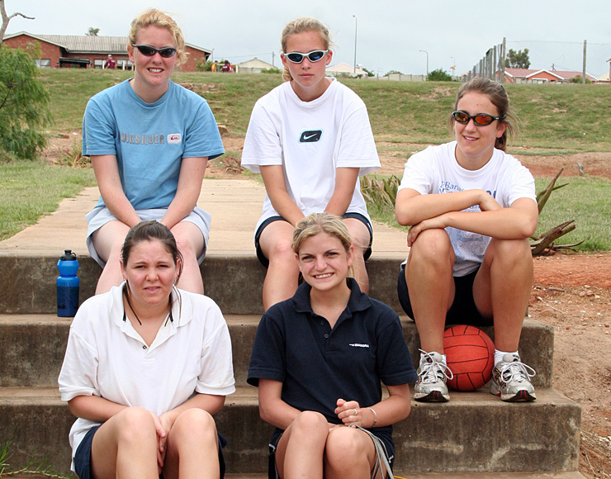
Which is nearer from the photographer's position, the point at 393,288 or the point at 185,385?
the point at 185,385

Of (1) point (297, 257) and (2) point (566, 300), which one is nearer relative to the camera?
(1) point (297, 257)

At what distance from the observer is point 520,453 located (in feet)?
9.52

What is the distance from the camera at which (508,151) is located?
65.3 feet

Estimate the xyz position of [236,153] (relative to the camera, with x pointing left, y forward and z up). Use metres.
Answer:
(1.89, 17.72, 2.36)

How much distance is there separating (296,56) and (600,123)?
85.2ft

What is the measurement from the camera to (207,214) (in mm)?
3541

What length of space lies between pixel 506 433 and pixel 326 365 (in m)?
1.00

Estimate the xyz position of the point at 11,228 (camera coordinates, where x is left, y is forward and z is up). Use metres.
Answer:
(2.16, 4.77, 0.08)

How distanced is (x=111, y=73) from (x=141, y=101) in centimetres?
3599

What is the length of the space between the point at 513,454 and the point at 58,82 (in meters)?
34.2

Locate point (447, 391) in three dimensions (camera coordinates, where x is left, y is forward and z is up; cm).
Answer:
(-65, 296, -70)

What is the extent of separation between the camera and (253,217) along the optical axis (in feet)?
19.4

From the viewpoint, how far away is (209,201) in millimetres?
7348

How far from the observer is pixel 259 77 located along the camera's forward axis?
35.8 meters

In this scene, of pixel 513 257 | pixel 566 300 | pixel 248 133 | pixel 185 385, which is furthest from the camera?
pixel 566 300

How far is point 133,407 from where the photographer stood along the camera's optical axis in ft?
7.17

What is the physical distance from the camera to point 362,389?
248 cm

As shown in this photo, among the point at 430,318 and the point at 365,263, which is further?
the point at 365,263

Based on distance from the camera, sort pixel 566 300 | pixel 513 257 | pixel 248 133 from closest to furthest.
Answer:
pixel 513 257
pixel 248 133
pixel 566 300

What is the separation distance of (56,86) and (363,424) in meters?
33.5

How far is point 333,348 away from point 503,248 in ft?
3.20

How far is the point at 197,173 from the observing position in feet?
11.1
